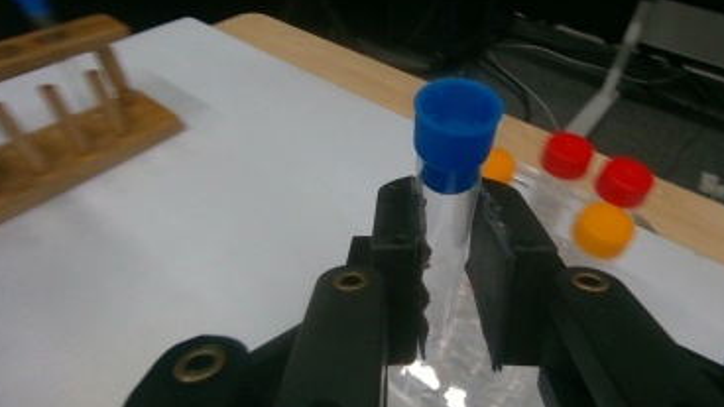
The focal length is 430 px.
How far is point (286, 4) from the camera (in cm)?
149.7
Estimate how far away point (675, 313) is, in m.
0.273
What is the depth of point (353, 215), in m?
0.316
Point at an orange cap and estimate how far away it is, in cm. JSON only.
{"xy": [604, 227], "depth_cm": 15.8}
